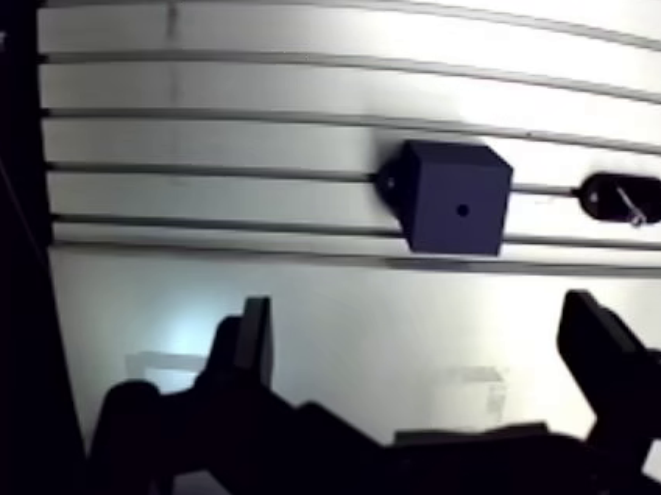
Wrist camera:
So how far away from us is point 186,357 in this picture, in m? about 0.572 m
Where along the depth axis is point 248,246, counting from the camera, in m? about 0.539 m
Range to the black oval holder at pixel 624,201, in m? about 0.508 m
